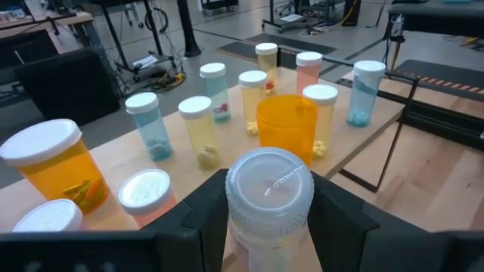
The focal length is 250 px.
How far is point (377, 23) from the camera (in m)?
3.70
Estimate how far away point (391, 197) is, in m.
0.35
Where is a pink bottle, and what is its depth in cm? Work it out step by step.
Position in the image: (308, 59)
Opposite edges: (297, 73), (318, 73)
Span in the image = 318 - 297 = 21 px
Physical span ≈ 2.2 cm
Distance from the camera = focal length × physical span / span in the image = 250 × 2.2 / 21 = 26.2 cm
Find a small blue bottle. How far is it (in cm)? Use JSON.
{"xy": [141, 103], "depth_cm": 20.6}
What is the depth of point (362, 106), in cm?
24.1
